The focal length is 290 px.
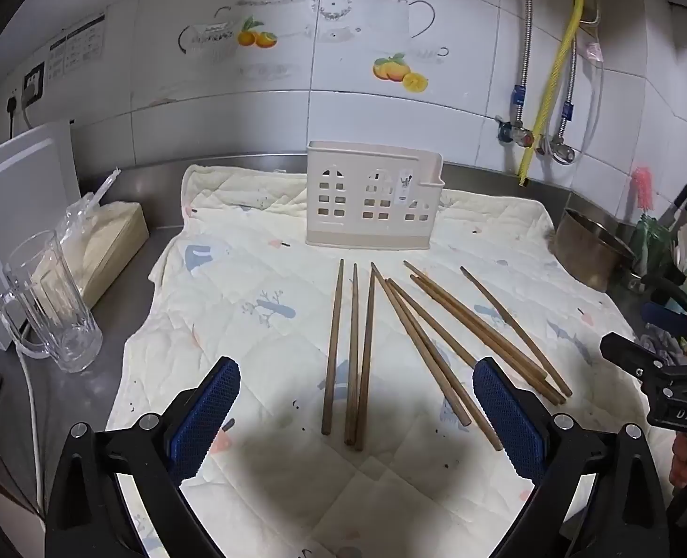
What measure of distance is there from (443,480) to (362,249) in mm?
324

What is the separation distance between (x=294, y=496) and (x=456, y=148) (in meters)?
0.58

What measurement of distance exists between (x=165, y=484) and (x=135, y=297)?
356 mm

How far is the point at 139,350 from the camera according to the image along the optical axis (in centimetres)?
22.6

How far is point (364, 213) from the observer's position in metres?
0.40

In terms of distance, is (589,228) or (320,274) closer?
(320,274)

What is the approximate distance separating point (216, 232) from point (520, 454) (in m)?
0.45

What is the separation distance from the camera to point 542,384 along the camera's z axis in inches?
8.96

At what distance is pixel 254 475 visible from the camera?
0.16 metres

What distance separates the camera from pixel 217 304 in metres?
0.30

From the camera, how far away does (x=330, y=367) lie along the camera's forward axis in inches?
9.91

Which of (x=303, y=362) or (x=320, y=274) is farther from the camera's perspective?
(x=320, y=274)

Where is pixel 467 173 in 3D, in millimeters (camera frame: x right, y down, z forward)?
(238, -203, 496)

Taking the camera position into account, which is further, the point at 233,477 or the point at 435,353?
the point at 435,353

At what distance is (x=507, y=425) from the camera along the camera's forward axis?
7.1 centimetres

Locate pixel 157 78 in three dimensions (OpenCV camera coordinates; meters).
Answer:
(-0.325, -0.341, 0.329)

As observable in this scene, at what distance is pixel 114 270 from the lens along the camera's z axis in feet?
1.07

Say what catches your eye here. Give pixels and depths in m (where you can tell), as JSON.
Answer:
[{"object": "tissue box", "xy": [104, 247]}, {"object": "glass mug", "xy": [52, 298]}, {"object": "white board", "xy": [19, 195]}, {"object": "quilted cream cloth", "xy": [240, 275], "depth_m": 0.349}]
